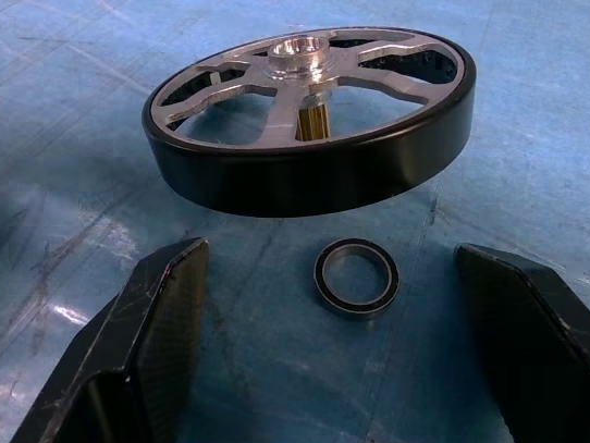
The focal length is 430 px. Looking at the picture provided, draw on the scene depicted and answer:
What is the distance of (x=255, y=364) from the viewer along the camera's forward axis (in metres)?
0.091

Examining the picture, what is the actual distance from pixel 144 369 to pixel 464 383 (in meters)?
0.064

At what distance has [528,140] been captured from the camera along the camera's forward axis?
13.5 centimetres

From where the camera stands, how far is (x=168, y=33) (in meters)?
0.174

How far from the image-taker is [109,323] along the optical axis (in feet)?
0.217

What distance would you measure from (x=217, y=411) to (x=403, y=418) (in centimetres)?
3.7

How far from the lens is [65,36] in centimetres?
17.3

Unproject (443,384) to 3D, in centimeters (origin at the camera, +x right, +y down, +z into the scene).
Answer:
(3.0, 3.3, 8.9)

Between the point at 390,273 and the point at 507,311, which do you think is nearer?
the point at 507,311

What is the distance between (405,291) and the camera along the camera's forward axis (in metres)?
0.102

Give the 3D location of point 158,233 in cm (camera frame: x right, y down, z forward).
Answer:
(-3.6, 0.3, 11.2)

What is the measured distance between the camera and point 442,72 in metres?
0.112

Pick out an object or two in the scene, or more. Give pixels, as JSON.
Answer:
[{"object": "small dark-rimmed metal ring", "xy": [356, 278]}]

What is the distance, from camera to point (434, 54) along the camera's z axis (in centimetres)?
11.2

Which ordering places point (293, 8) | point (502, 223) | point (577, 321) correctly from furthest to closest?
1. point (293, 8)
2. point (502, 223)
3. point (577, 321)

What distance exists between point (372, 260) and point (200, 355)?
46 mm

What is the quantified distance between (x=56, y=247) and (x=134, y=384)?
0.065 m

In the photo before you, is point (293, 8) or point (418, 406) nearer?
point (418, 406)
